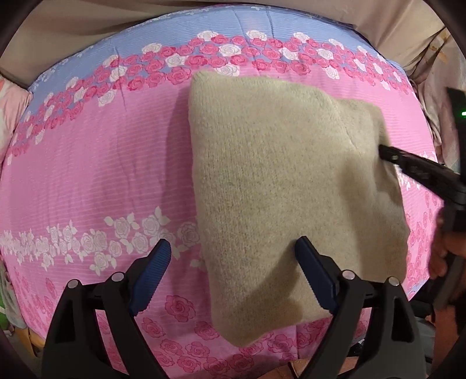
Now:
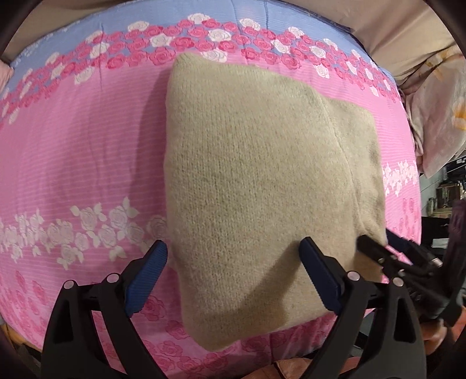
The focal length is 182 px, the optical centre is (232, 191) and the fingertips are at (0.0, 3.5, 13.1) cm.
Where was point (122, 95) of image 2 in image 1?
[146, 115]
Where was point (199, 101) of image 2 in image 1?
[219, 115]
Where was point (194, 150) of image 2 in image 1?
[219, 159]
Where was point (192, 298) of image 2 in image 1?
[222, 292]
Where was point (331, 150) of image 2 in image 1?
[345, 148]
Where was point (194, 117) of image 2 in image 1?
[216, 130]
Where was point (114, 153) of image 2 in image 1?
[144, 168]
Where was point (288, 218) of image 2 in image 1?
[307, 213]
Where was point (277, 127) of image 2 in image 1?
[291, 132]
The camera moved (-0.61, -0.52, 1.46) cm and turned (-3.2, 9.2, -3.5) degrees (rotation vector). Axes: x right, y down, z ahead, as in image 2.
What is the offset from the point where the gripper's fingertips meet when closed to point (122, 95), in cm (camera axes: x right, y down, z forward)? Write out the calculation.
Match in image 1: (146, 115)
Lens distortion: too large to triangulate
Depth by eye: about 17.0 cm
Right of the camera: about -13.6 cm
Down from the camera: about -11.8 cm
Offset = (right, down, depth) - fingertips = (-13.6, -11.8, 17.0) - (0.0, 3.5, 13.1) = (-13.6, -15.3, 3.9) cm
Between the fingers? no
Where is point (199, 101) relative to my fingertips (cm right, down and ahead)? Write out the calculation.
Match in image 1: (219, 115)
Lens distortion: too large to triangulate
Depth by eye: about 14.4 cm
Right of the camera: about -2.9 cm
Down from the camera: about -7.9 cm
Offset = (right, down, depth) - fingertips = (-2.9, -7.9, 14.4) - (0.0, 3.5, 13.1) = (-2.9, -11.4, 1.3) cm
Between the fingers? no
